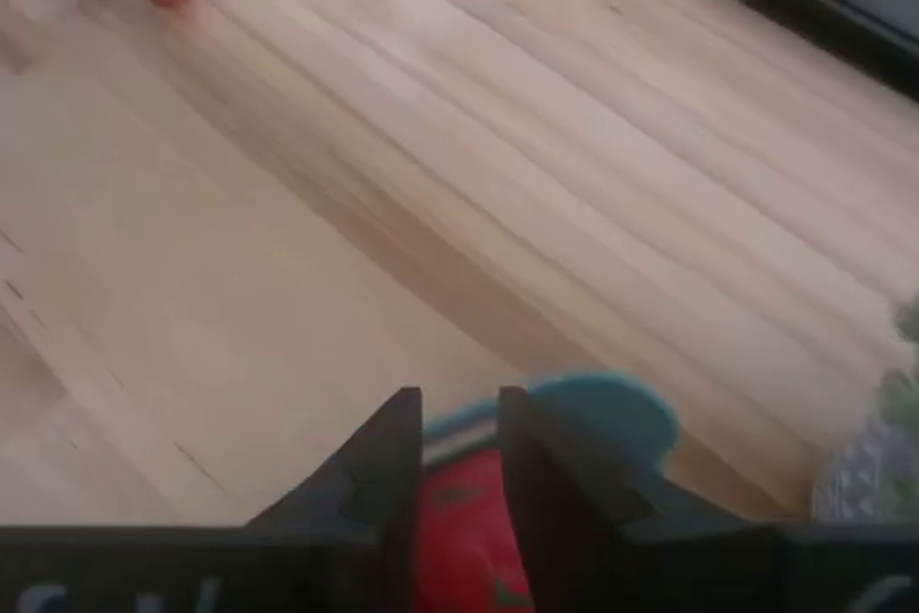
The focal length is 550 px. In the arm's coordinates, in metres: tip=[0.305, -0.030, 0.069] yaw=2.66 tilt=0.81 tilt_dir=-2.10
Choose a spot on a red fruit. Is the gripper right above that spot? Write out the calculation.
Red fruit: at (460, 528)
Where the gripper would land: (445, 446)
Error right in the image ≈ 0.003 m
Error up in the image ≈ -0.020 m
Image right, in the arm's axes = (cos(yaw), sin(yaw)) = (cos(2.66), sin(2.66)) = (-0.886, 0.463)
Image up, in the arm's axes = (-sin(yaw), cos(yaw)) = (-0.463, -0.886)
Move = error right × image right + error up × image up = 0.003 × (-0.886, 0.463) + (-0.020) × (-0.463, -0.886) = (0.007, 0.019) m
Target = tip + move = (0.305, -0.030) + (0.007, 0.019) = (0.312, -0.011) m
Distance to move = √(0.007² + 0.019²) = 0.02025 m
Lined up (within 0.02 m)? 0.02025 ≥ 0.02, so no
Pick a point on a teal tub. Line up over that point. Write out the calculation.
Teal tub: at (613, 409)
Where the gripper would land: (445, 446)
Error right in the image ≈ 0.043 m
Error up in the image ≈ 0.008 m
Image right, in the arm's axes = (cos(yaw), sin(yaw)) = (cos(2.66), sin(2.66)) = (-0.886, 0.463)
Image up, in the arm's axes = (-sin(yaw), cos(yaw)) = (-0.463, -0.886)
Move = error right × image right + error up × image up = 0.043 × (-0.886, 0.463) + 0.008 × (-0.463, -0.886) = (-0.042, 0.013) m
Target = tip + move = (0.305, -0.030) + (-0.042, 0.013) = (0.263, -0.017) m
Distance to move = √((-0.042)² + 0.013²) = 0.044 m
Lined up before moving (within 0.02 m)? 0.044 ≥ 0.02, so no
